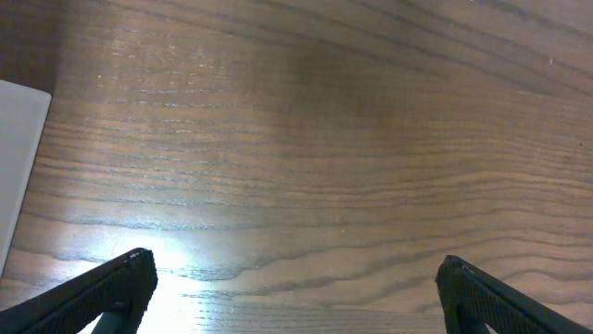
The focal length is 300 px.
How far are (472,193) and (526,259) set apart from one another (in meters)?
0.080

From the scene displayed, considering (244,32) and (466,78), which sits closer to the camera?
(244,32)

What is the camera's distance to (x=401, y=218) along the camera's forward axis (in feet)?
0.792

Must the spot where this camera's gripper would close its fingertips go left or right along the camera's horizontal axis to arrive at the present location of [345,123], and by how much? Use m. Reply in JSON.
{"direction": "right", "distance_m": 0.040}

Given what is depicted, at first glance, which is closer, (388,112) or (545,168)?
(388,112)

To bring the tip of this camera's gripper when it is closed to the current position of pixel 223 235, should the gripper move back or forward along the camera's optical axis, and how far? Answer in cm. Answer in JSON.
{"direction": "forward", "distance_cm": 12.8}

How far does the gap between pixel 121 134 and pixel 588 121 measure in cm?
38.4

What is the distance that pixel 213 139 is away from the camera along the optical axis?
0.219m

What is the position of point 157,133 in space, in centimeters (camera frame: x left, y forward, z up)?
(9.8, 21.4, 2.3)

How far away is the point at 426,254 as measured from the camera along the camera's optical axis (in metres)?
0.246

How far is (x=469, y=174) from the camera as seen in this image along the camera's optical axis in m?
0.248

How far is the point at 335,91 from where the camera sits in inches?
9.05

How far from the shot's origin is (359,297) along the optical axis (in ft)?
0.785

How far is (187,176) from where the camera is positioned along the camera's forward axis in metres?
0.218

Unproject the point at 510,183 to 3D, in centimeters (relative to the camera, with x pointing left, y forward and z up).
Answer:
(-18.5, 25.4, -1.5)

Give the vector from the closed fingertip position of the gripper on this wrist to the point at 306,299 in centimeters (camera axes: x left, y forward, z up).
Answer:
(-1.0, 13.9, -6.9)

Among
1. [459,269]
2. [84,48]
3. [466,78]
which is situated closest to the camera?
[459,269]

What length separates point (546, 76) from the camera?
254mm

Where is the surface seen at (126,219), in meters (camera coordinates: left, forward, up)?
(0.120, 0.214, -0.038)

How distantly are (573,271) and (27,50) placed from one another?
1.528 ft

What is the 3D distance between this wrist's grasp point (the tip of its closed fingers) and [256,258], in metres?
0.140

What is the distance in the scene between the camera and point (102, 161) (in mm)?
210

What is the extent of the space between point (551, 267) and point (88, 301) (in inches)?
13.45

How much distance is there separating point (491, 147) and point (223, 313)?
25.3cm

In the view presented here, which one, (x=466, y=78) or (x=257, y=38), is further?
(x=466, y=78)

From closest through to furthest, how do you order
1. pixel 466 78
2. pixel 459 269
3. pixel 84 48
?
pixel 459 269 → pixel 84 48 → pixel 466 78

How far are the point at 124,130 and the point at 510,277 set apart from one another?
13.15 inches
